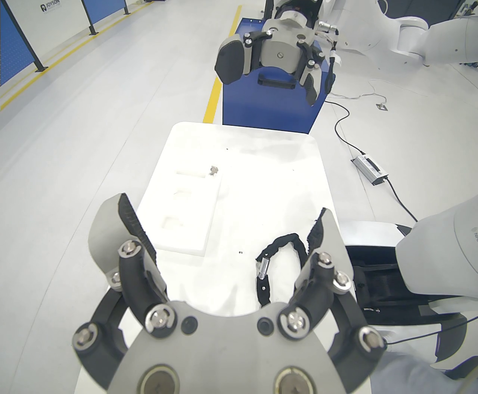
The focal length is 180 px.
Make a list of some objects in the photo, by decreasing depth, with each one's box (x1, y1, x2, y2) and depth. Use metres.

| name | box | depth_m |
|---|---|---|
| silver power adapter | [351, 154, 388, 185] | 1.414 |
| white foam tray | [138, 150, 222, 256] | 0.476 |

